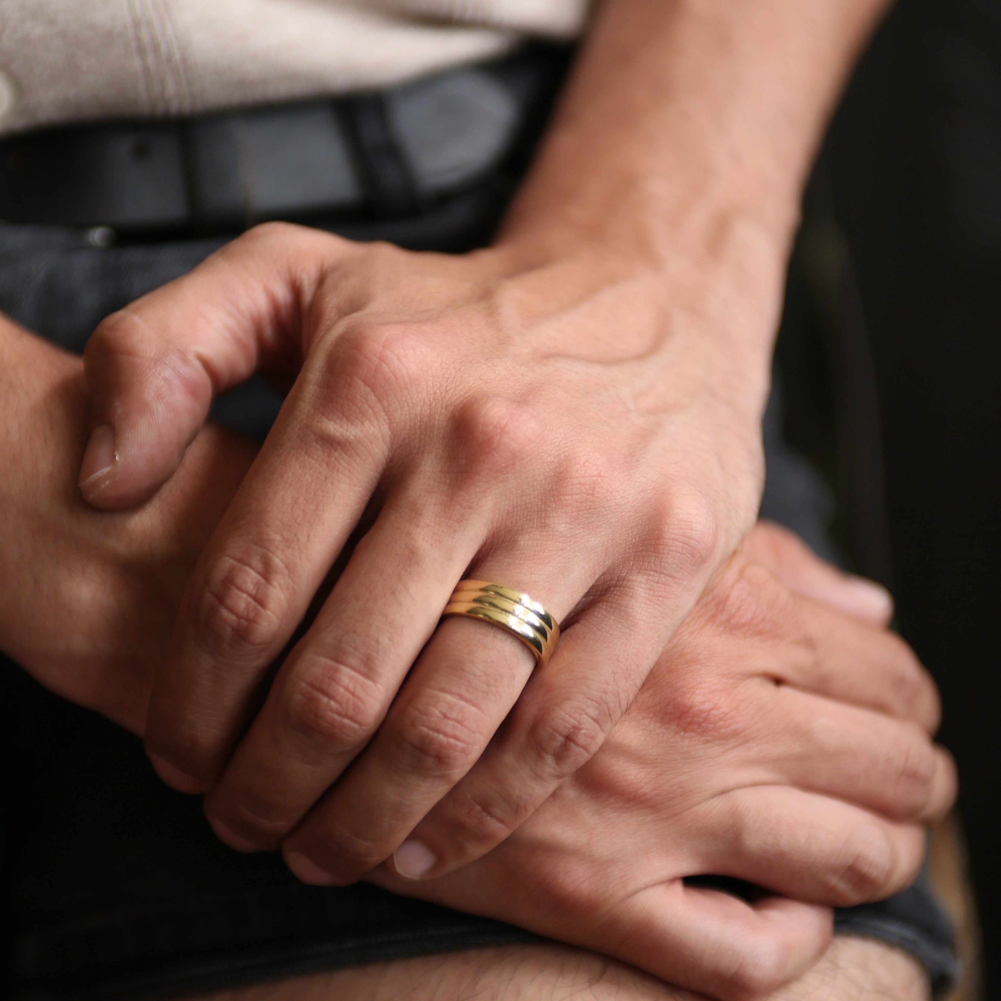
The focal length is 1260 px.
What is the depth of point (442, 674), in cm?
22.8
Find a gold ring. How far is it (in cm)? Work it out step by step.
Location: (507, 615)
Edge pixels: (455, 588), (557, 640)
Size in the image = √((557 - 455)² + (640 - 588)²) = 114 px
Real size ≈ 2.1 cm
Distance from the camera = focal length × real size / size in the image = 1260 × 2.1 / 114 = 23.2 cm
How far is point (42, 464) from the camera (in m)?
0.249
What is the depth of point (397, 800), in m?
0.228
